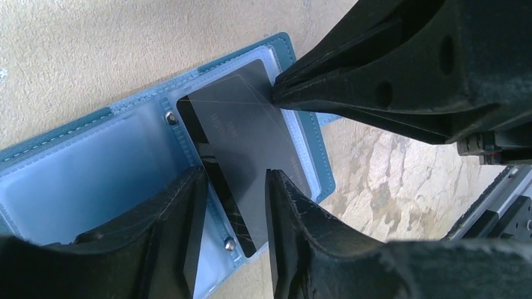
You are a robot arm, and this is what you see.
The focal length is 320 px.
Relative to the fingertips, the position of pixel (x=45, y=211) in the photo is lower.
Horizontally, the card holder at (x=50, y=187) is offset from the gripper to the left.
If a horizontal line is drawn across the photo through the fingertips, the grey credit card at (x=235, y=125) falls above it.
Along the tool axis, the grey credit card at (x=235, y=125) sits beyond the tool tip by 0.024 m.
